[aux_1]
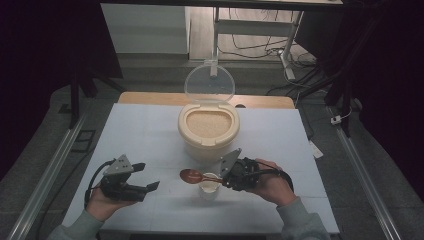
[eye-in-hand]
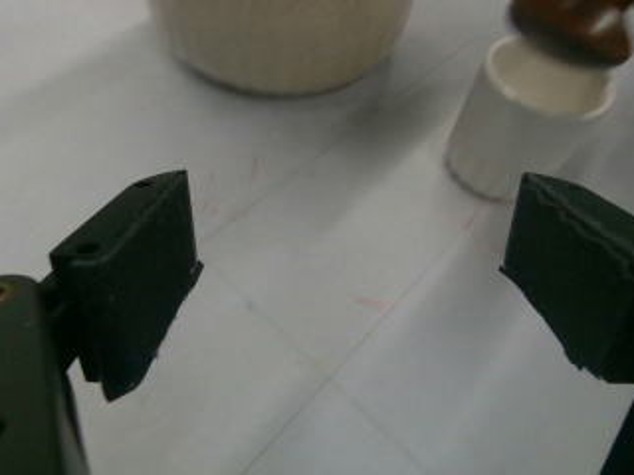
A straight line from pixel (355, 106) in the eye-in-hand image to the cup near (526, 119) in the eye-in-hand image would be 116 mm long.
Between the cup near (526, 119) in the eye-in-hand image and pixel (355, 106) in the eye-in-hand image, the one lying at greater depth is pixel (355, 106) in the eye-in-hand image.
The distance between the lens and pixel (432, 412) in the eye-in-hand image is 185 mm.
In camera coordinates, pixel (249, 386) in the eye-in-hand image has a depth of 184 mm.
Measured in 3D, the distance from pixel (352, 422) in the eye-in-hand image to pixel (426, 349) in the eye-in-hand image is 49 mm.
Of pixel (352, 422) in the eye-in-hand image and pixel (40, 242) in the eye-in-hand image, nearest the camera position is pixel (352, 422) in the eye-in-hand image.
